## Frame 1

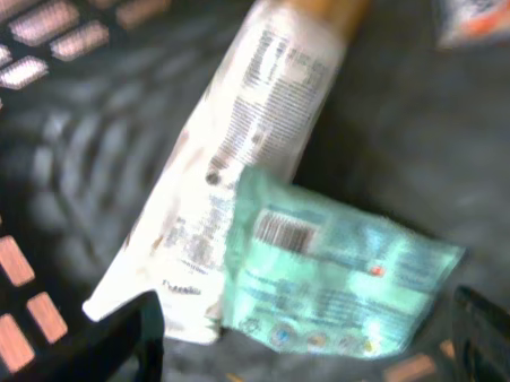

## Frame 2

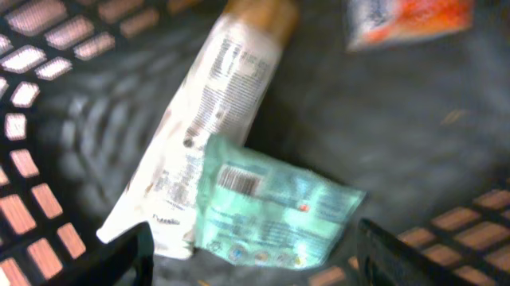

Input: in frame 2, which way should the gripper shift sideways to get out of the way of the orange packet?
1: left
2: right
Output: 1: left
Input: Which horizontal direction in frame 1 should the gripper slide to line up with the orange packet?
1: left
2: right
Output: 2: right
